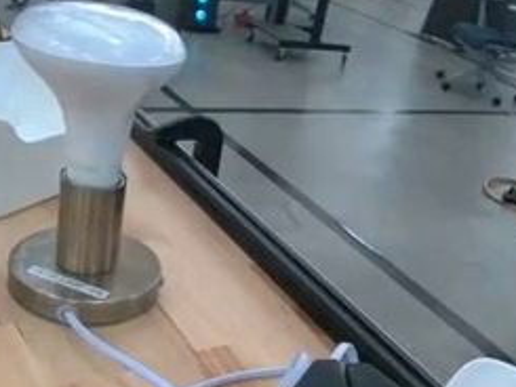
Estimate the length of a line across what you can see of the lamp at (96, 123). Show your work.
Actual size ≈ 18.3 cm
Edges: (93, 322), (99, 5)
Size in pixels = sqrt((99 - 93)^2 + (322 - 5)^2) = 317 px
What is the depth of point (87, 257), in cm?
43.1
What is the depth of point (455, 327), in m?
2.170
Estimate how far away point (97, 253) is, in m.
0.431
